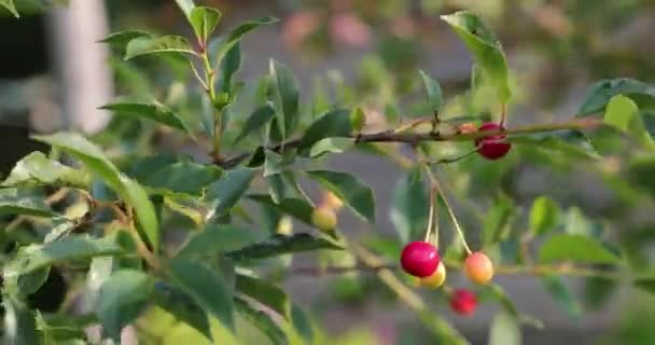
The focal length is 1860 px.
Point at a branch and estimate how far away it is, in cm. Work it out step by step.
Pixel: (428, 137)
Edges: (218, 160), (599, 121)
Apparent span = sqrt((599 - 218)^2 + (160 - 121)^2) = 383 px
Real span: about 13.6 cm
Depth = focal length * real span / apparent span = 1860 * 13.6 / 383 = 66.0 cm
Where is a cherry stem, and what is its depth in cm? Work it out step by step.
Pixel: (448, 208)
Edges: (427, 165), (470, 253)
Apparent span = sqrt((470 - 427)^2 + (253 - 165)^2) = 98 px
Real span: about 3.7 cm
Depth = focal length * real span / apparent span = 1860 * 3.7 / 98 = 70.2 cm
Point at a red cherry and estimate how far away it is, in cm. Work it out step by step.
Pixel: (419, 259)
Edges: (401, 254), (439, 262)
Apparent span = sqrt((439 - 401)^2 + (262 - 254)^2) = 39 px
Real span: about 1.4 cm
Depth = focal length * real span / apparent span = 1860 * 1.4 / 39 = 66.8 cm
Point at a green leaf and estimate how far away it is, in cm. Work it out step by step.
Pixel: (109, 178)
Edges: (60, 132), (158, 225)
Apparent span = sqrt((158 - 60)^2 + (225 - 132)^2) = 135 px
Real span: about 4.3 cm
Depth = focal length * real span / apparent span = 1860 * 4.3 / 135 = 59.2 cm
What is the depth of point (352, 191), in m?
0.67
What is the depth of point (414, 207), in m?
0.80
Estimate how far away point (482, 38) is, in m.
0.64
